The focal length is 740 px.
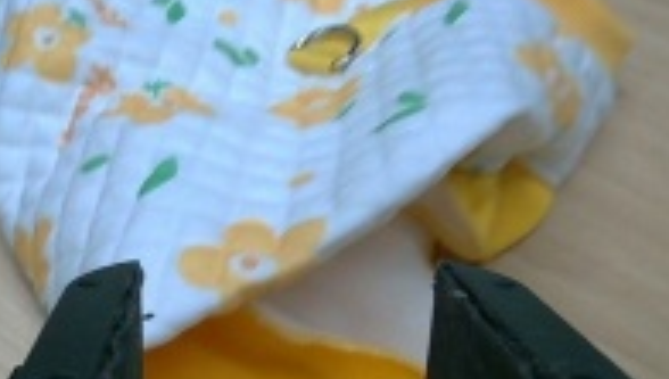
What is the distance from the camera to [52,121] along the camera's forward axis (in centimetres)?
20.4

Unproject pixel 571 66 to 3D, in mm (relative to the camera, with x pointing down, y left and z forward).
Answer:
(-34, -65, 226)

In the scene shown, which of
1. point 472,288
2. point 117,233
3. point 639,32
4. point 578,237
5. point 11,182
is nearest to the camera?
point 472,288

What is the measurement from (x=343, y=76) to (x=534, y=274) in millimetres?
78

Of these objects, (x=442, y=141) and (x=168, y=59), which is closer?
(x=442, y=141)

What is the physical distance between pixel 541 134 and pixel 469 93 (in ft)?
0.100

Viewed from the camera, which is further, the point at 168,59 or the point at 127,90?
the point at 168,59

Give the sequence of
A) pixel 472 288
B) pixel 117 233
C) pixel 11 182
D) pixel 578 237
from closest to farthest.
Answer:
pixel 472 288
pixel 117 233
pixel 11 182
pixel 578 237

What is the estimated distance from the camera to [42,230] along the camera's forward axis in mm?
177

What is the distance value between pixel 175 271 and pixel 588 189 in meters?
0.139

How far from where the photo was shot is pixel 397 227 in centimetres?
19.4

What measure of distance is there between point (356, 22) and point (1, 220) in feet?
0.420

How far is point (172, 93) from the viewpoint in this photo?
21.2 centimetres

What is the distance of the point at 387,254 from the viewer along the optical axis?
7.44 inches

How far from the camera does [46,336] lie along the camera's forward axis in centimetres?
7.6

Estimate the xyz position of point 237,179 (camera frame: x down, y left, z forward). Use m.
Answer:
(-0.002, 0.023, 0.174)

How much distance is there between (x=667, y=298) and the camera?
0.687 ft

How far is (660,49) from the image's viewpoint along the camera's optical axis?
0.287 m

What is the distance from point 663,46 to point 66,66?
0.681ft

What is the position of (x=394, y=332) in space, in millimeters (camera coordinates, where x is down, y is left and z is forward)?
(34, -14, 179)

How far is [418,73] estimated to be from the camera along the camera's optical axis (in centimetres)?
19.8

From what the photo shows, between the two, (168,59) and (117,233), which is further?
(168,59)

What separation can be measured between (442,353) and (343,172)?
79 millimetres
